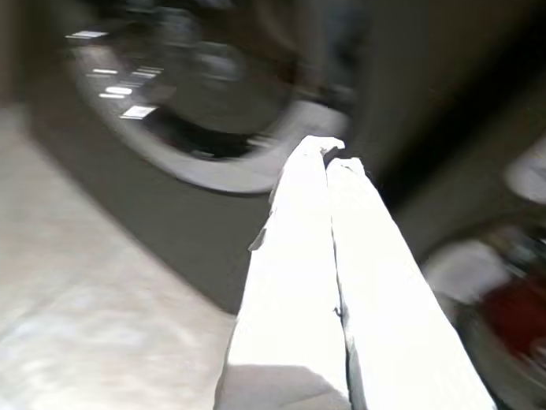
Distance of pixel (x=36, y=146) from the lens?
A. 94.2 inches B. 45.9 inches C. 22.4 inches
B
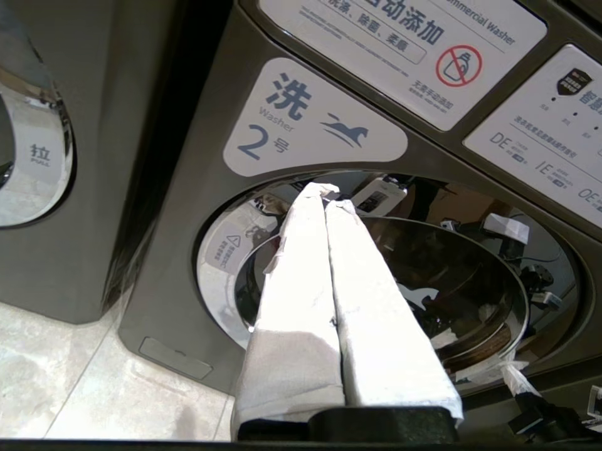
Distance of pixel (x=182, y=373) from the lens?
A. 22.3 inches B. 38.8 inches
B
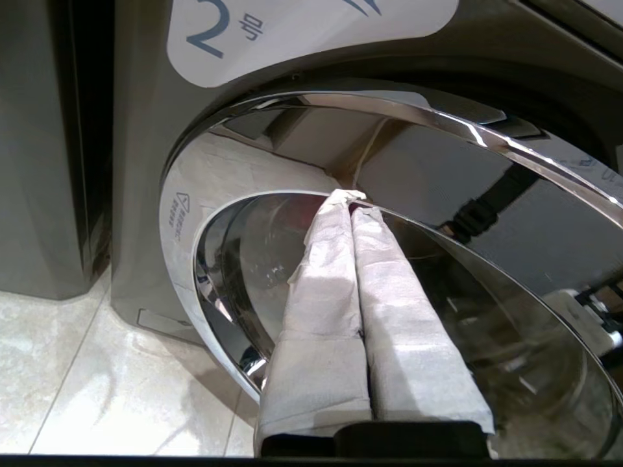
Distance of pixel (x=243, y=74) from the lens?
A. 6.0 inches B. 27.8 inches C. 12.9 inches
C
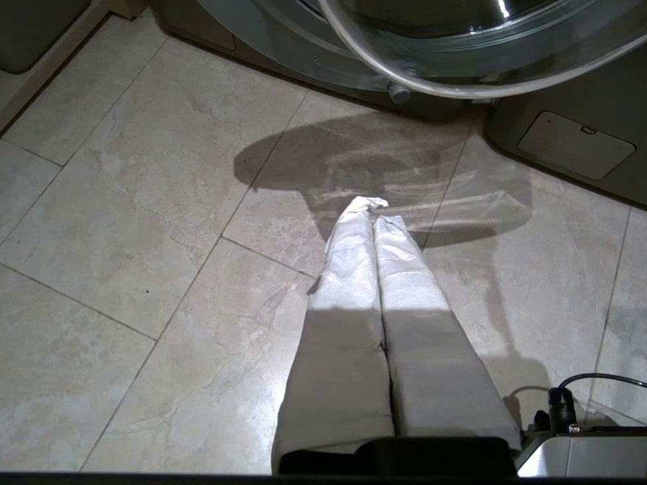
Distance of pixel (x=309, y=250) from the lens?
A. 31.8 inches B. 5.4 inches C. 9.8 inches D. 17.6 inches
A
